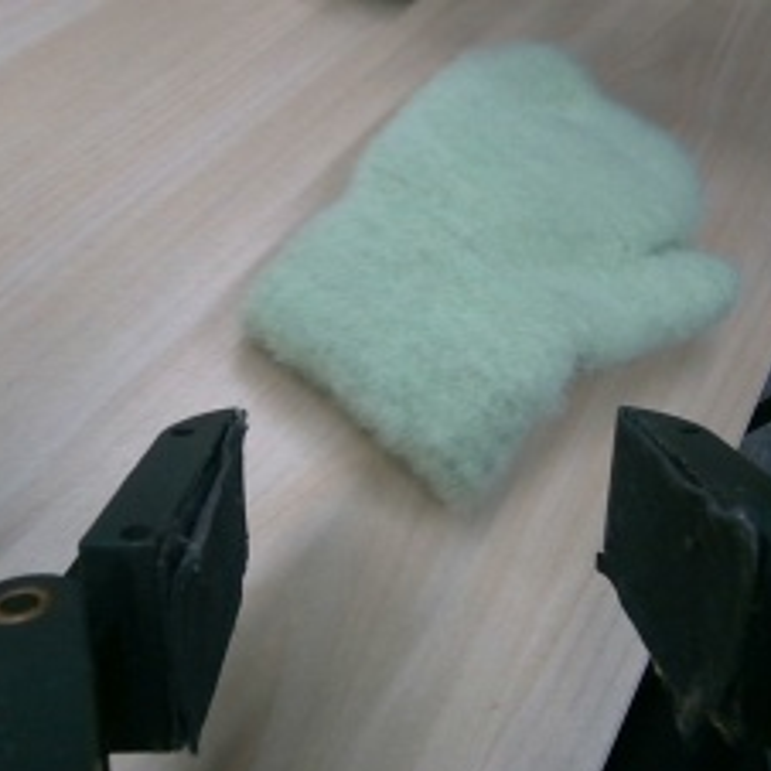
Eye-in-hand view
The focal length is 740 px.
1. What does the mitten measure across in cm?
6.5 centimeters
